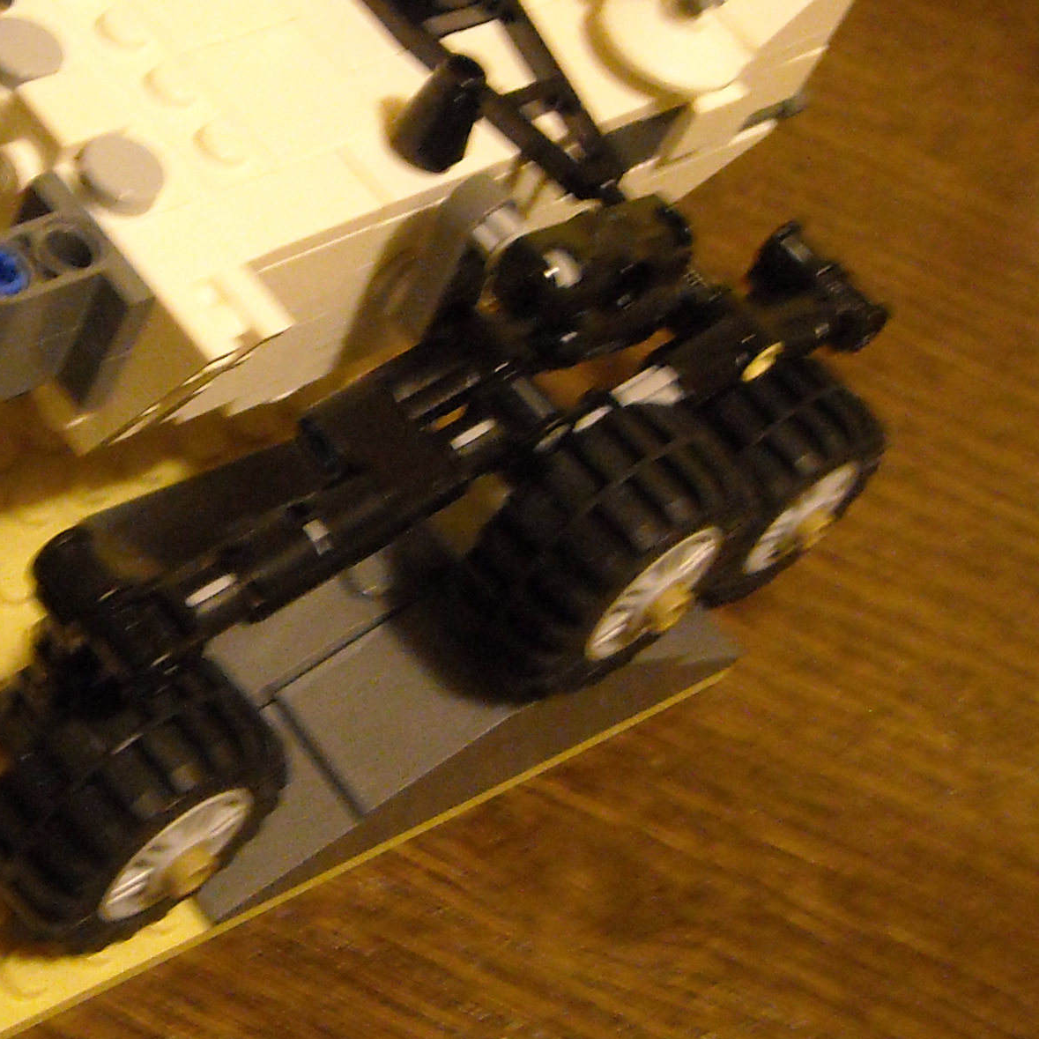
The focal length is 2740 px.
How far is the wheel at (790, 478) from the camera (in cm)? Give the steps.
Endpoints: (779, 362), (779, 574)
Actual size ≈ 2.5 cm
Apparent size = 574 − 362 = 212 px
Depth = focal length × actual size / apparent size = 2740 × 2.5 / 212 = 32.3 cm
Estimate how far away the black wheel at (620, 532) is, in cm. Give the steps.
Endpoints: (484, 666), (714, 436)
Actual size ≈ 3.3 cm
Apparent size = √((714 − 484)² + (666 − 436)²) = 325 px
Depth = focal length × actual size / apparent size = 2740 × 3.3 / 325 = 27.8 cm
